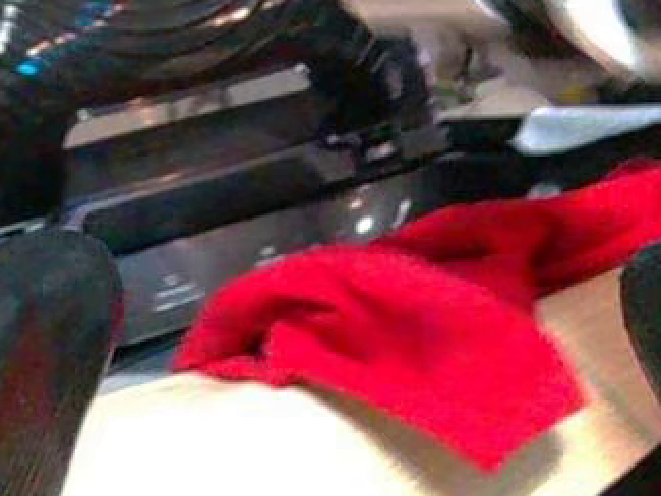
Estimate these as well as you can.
Check whether the distance from the camera to the surface at <173, 255> exceeds 60 cm. Format: JSON
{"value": true}
Distance of the surface at <55, 431> from camera < 20 cm? Format: JSON
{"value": true}
the depth at the surface at <257, 51> in cm? Format: JSON
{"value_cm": 71.7}
Which is at a greater distance from the camera, the surface at <157, 5> or the surface at <542, 238>? Format: JSON
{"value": "surface at <157, 5>"}
How far off is the surface at <304, 47> from whoever took this picture in cm? Format: JSON
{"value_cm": 73.3}
Less than 40 cm between the lens and the surface at <289, 59>? Format: JSON
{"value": false}
How far apart are the surface at <157, 5> and the surface at <289, 59> in real space, point to point in cm? Format: JSON
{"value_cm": 12.5}
